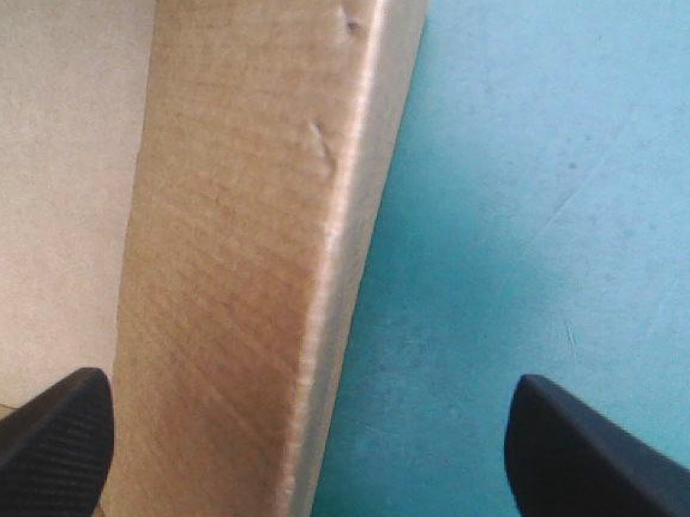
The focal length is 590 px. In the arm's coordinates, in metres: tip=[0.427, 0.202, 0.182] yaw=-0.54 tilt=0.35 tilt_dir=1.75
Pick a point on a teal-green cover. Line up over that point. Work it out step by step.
Teal-green cover: pixel (531, 248)
Spot straight below the gripper: (311, 413)
Offset right in the image ≈ 0.054 m
Offset up in the image ≈ 0.027 m
Image right, in the arm's axes = (cos(yaw), sin(yaw)) = (cos(-0.54), sin(-0.54)) = (0.858, -0.514)
Image up, in the arm's axes = (-sin(yaw), cos(yaw)) = (0.514, 0.858)
Move = offset right · image right + offset up · image up = 0.054 · (0.858, -0.514) + 0.027 · (0.514, 0.858) = (0.060, -0.005) m
Target = tip + move = (0.427, 0.202) + (0.060, -0.005) = (0.487, 0.197) m
Length of the move = √(0.060² + (-0.005)²) = 0.060 m
Lined up already (within 0.02 m)? 0.060 ≥ 0.02, so no
